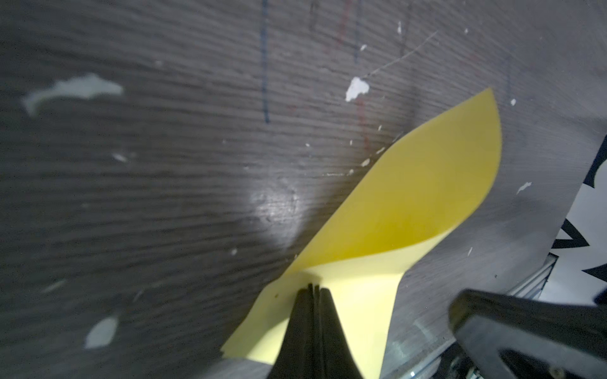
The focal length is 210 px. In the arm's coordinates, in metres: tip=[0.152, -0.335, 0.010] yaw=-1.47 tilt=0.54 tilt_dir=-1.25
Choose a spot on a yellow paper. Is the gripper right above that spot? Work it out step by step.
Yellow paper: at (355, 251)
Going straight down, the gripper lands at: (305, 304)
Error right in the image ≈ 0.021 m
Error up in the image ≈ 0.024 m
Image right, in the arm's axes = (cos(yaw), sin(yaw)) = (cos(-1.47), sin(-1.47)) = (0.101, -0.995)
Image up, in the arm's axes = (-sin(yaw), cos(yaw)) = (0.995, 0.101)
Move = error right * image right + error up * image up = 0.021 * (0.101, -0.995) + 0.024 * (0.995, 0.101) = (0.026, -0.018) m
New position = tip + move = (0.152, -0.335) + (0.026, -0.018) = (0.178, -0.353) m
Distance to move = sqrt(0.026^2 + (-0.018)^2) = 0.032 m
Lined up (within 0.02 m)? 0.032 >= 0.02, so no
